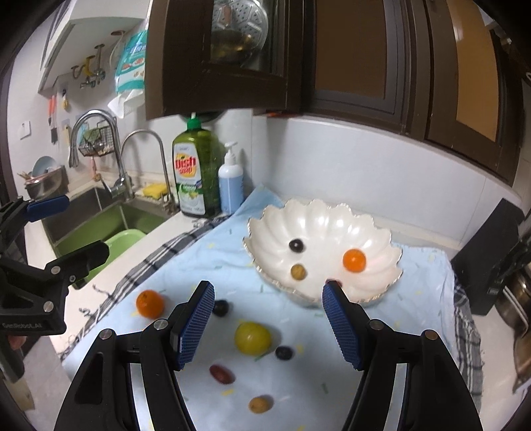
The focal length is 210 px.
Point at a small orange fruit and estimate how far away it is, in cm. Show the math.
Location: (354, 260)
Edge pixels: (354, 248), (354, 273)
Apparent size = 273 − 248 = 25 px
True size ≈ 4.4 cm
Distance from the camera = focal length × true size ÷ apparent size = 210 × 4.4 ÷ 25 = 37.0 cm
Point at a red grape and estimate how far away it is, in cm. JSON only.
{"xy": [222, 373], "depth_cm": 19.3}
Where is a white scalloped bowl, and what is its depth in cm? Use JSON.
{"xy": [265, 218], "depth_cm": 40.6}
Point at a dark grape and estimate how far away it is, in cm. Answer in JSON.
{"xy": [296, 245], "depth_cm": 38.6}
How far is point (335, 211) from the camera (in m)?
0.445
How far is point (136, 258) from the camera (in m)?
0.366
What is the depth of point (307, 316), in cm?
28.1
